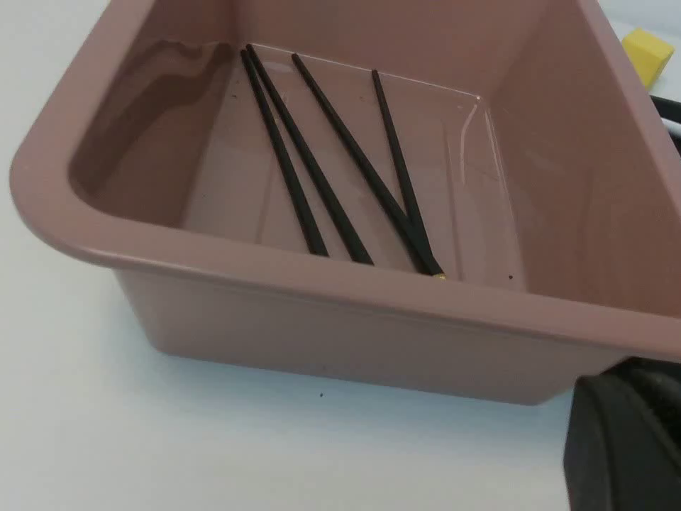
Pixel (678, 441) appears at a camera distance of 0.09 m.
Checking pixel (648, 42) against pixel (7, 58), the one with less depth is pixel (7, 58).
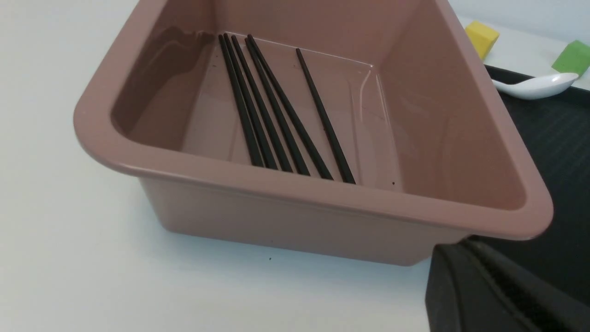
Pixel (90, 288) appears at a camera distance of 0.21 m.
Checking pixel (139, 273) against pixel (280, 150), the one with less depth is pixel (139, 273).
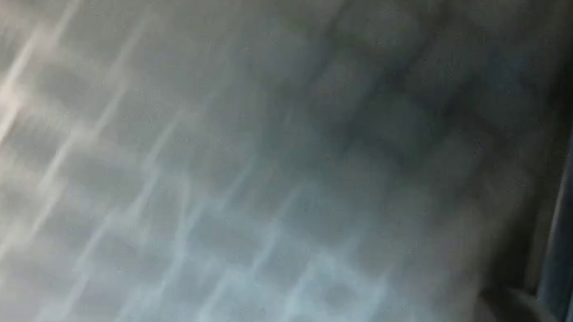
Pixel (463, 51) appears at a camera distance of 0.10 m.
